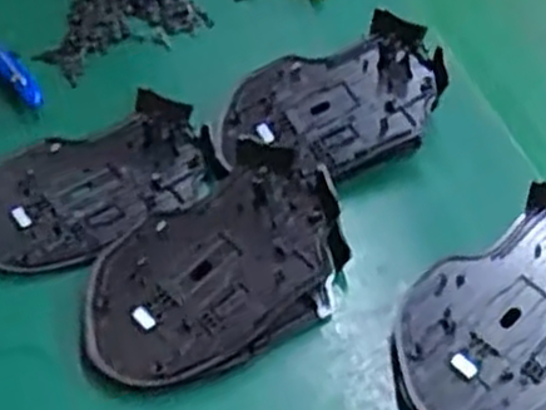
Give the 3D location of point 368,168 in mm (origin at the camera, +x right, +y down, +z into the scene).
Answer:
(46, -17, 437)

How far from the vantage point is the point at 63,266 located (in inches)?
16.00

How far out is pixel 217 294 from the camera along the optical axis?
1.250ft

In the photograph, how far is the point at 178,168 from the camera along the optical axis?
0.439 meters

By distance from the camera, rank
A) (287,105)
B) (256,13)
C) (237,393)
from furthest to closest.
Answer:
(256,13), (287,105), (237,393)

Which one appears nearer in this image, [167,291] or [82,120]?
[167,291]

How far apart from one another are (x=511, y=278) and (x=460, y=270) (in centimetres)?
2.2

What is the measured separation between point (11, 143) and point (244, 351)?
0.543 feet

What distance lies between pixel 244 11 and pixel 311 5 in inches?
1.51

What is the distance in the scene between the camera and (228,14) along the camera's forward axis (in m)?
0.520

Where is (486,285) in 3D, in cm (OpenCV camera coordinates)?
(8.9, 3.4, 38.4)

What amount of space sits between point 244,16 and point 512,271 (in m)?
0.220

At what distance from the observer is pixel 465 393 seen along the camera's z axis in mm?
359

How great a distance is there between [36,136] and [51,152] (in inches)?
0.53

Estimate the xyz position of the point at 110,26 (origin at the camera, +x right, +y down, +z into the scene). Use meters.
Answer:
(-0.088, -0.097, 0.506)

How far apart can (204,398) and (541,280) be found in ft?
0.483

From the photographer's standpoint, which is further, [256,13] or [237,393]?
[256,13]

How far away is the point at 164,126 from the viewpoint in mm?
448

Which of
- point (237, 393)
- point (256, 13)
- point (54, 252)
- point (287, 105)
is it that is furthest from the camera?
point (256, 13)

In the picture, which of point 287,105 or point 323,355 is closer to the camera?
point 323,355

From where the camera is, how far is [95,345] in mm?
376

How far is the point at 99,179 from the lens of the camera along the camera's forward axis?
0.436 metres

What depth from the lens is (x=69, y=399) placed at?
1.204 ft
